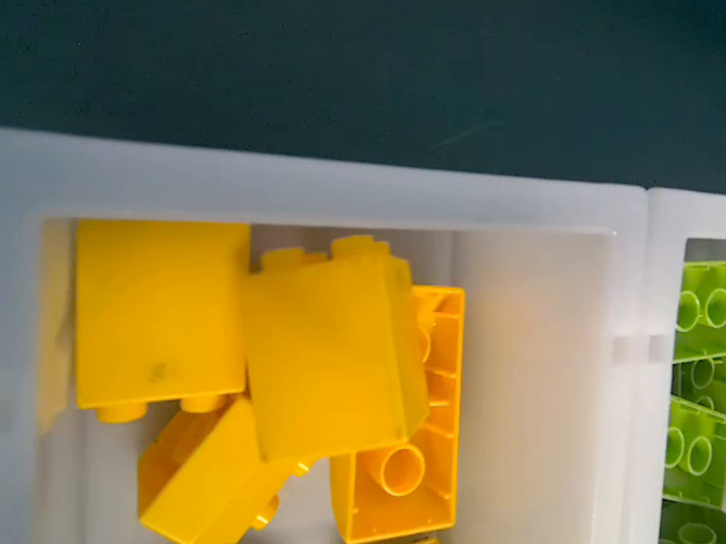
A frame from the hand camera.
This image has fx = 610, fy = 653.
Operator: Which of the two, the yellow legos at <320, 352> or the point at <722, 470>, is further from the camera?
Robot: point at <722, 470>
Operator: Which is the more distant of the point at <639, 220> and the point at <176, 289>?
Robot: point at <176, 289>
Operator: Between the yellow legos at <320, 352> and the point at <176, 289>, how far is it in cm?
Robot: 3.3
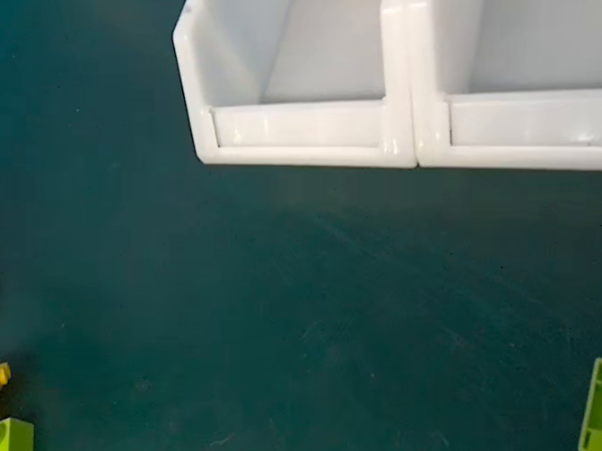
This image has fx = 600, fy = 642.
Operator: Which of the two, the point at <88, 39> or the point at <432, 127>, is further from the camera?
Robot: point at <88, 39>
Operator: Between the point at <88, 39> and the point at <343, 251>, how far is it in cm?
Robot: 30.9
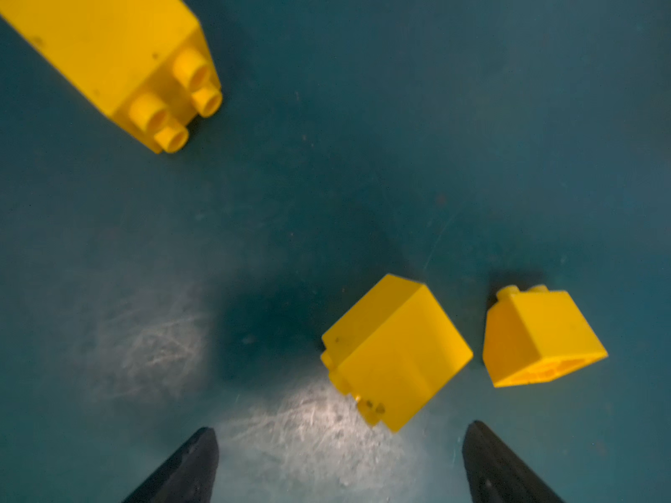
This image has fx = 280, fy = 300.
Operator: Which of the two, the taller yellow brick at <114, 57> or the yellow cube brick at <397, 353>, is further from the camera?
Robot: yellow cube brick
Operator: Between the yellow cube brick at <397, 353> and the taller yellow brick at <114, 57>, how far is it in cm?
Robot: 10.6
